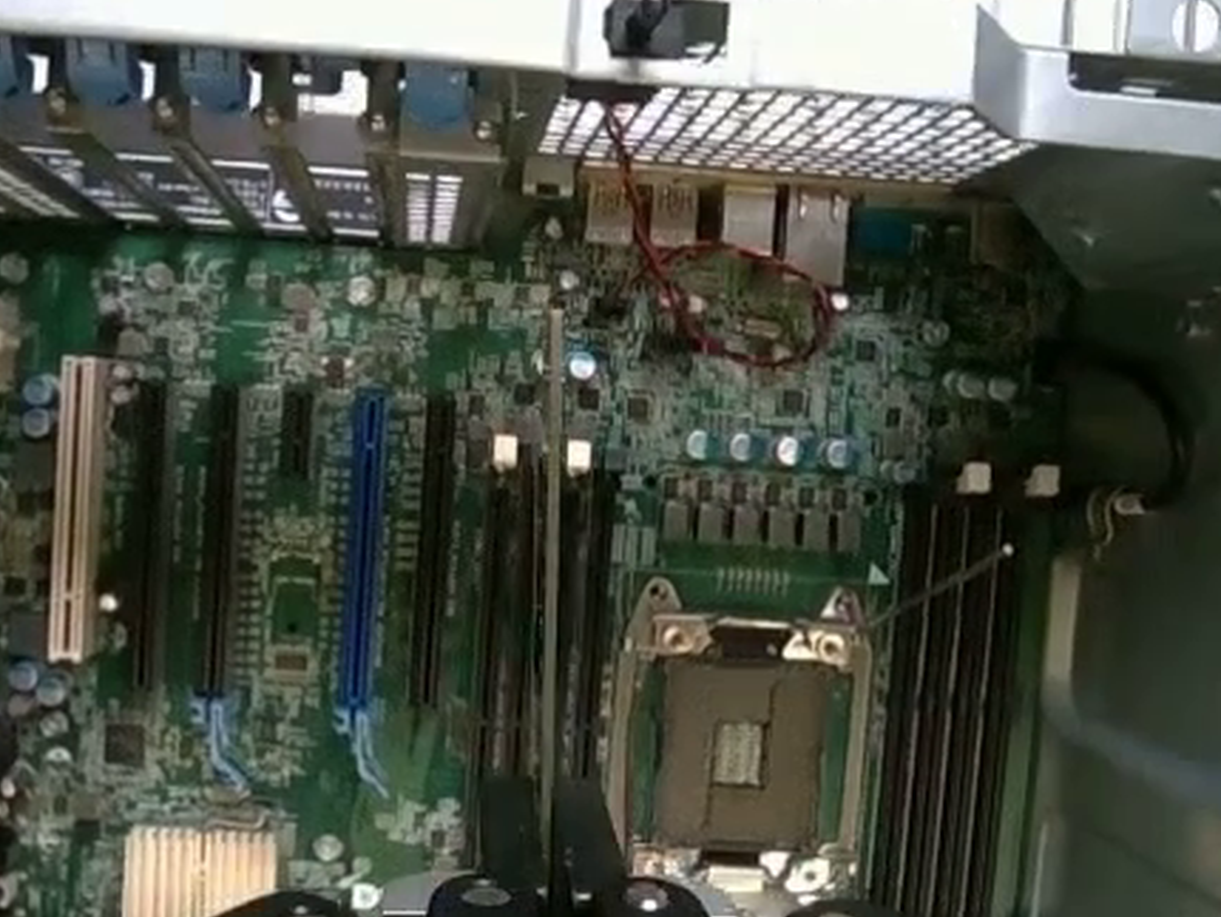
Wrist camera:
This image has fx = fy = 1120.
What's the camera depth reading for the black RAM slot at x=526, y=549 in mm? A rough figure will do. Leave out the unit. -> 328
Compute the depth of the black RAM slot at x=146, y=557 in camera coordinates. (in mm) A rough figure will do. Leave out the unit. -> 323
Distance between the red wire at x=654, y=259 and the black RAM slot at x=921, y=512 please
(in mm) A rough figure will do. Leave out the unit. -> 110
